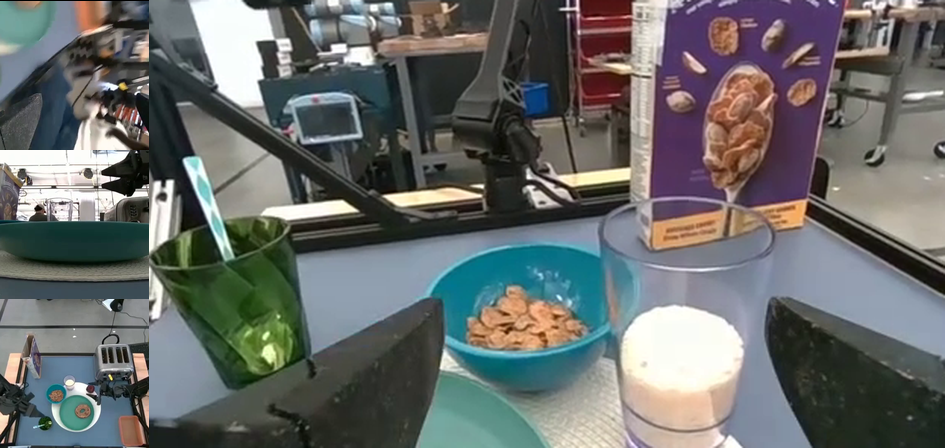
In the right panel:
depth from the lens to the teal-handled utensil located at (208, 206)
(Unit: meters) 0.362 meters
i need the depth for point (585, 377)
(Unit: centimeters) 34.3 centimeters
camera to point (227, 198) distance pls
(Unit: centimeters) 312.5 centimeters
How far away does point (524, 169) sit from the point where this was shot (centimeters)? 59.3 centimeters
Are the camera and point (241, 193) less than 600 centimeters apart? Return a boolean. true
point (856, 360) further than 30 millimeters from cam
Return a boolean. true
